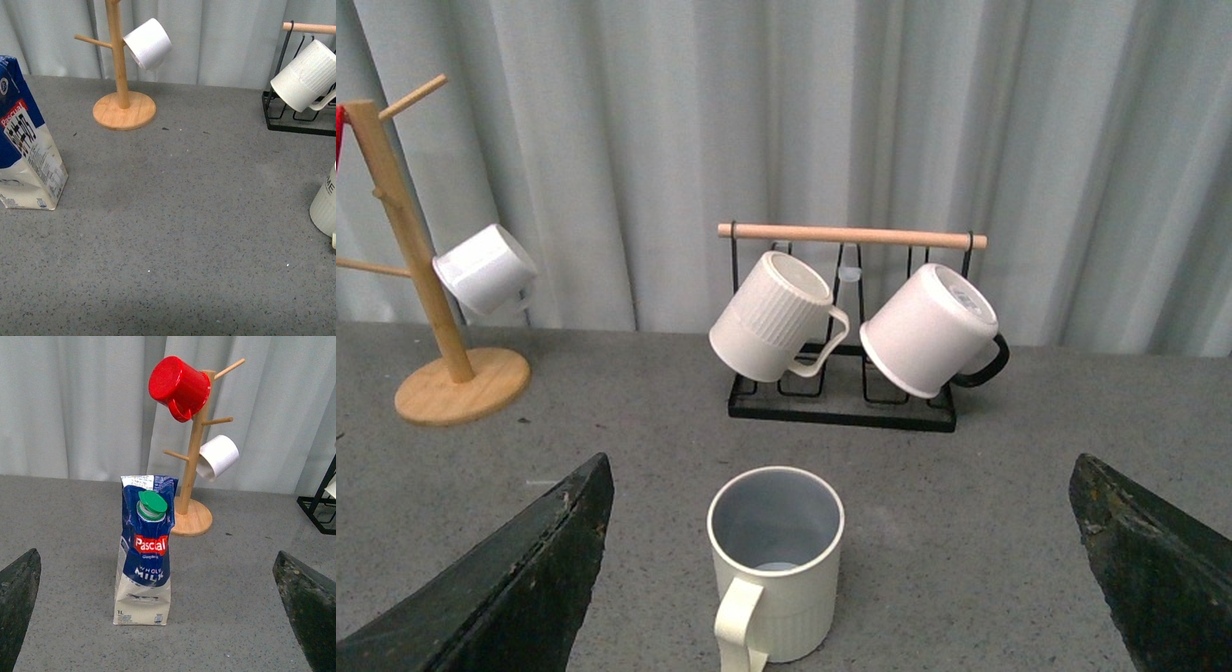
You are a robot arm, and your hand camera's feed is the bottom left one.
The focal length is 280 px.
<question>tcp to the red cup near (180, 387) along the approach axis, how far
I need it in millimeters.</question>
<answer>346</answer>
<question>pointing at the red cup near (180, 387): required horizontal and vertical move
I need it in millimeters. Count right and up as positive.</question>
<answer>[62, 18]</answer>
